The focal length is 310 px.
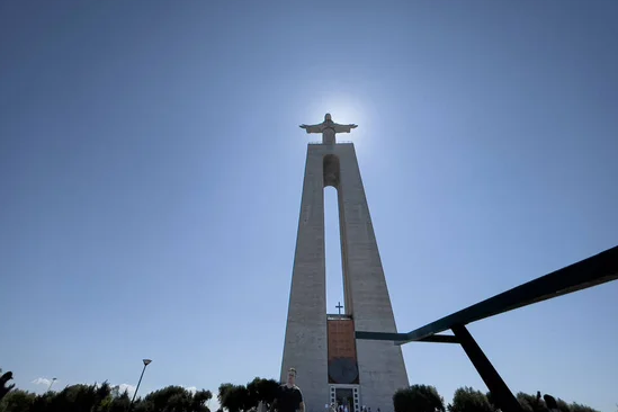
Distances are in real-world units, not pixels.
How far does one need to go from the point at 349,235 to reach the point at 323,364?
9882 mm

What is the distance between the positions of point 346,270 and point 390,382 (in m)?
9.97

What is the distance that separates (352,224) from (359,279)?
16.0ft

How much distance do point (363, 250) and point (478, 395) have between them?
1206cm

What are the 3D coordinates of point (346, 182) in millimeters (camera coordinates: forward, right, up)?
(29051, 3569, 2187)

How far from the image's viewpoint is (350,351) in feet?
69.3

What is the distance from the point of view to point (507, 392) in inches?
91.6

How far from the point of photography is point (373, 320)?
21.6 m

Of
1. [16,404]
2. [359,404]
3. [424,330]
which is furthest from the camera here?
[16,404]

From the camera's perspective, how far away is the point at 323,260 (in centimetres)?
2453

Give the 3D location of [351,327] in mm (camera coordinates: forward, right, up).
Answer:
(22237, 3131, -8799)

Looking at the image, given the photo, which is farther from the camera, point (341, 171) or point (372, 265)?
point (341, 171)

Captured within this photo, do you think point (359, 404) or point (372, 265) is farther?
point (372, 265)

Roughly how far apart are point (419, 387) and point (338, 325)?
317 inches

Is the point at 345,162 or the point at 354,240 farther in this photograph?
the point at 345,162

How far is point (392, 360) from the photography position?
65.9ft

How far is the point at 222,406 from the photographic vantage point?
16.8 m

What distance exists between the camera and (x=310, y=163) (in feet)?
100

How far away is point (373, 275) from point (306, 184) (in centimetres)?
1064

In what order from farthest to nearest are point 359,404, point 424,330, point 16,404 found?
point 16,404 → point 359,404 → point 424,330

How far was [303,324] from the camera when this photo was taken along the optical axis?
70.5 feet

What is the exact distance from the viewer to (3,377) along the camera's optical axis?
4.31 m

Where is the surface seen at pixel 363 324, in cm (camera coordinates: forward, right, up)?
(2137, 380, -830)
